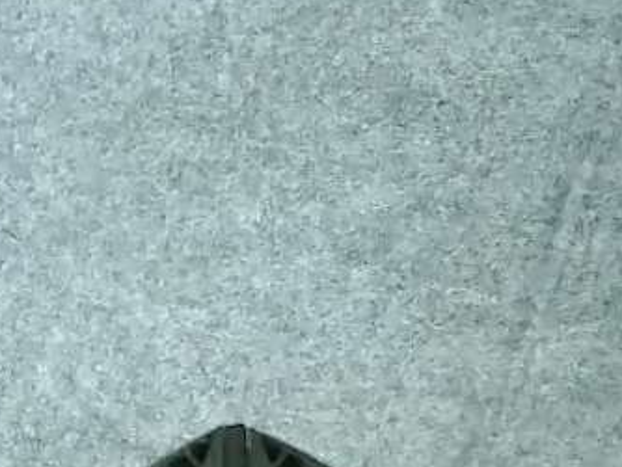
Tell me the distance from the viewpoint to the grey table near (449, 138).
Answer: 31.2 cm
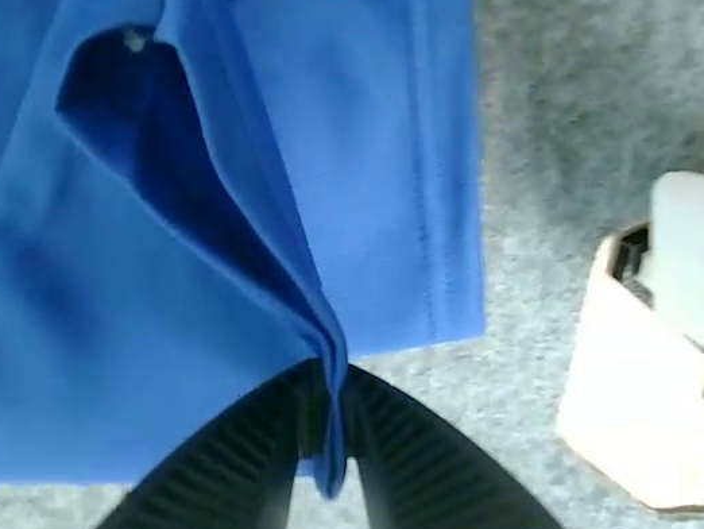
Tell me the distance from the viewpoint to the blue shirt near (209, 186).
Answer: 14.7 cm
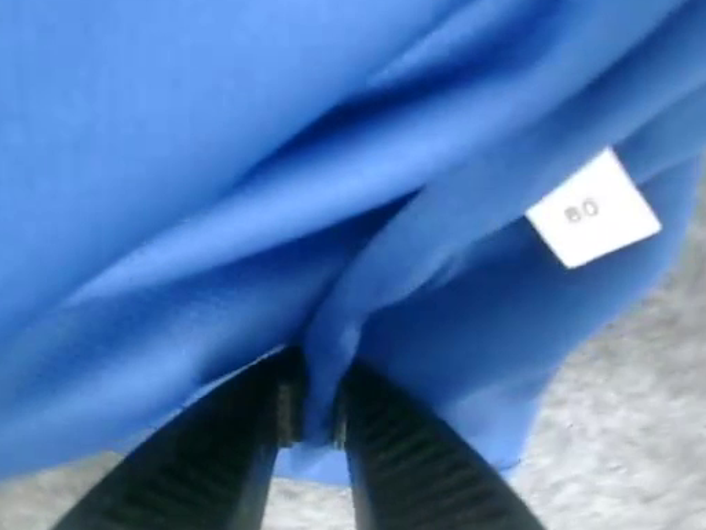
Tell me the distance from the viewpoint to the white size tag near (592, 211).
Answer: 10.2 cm
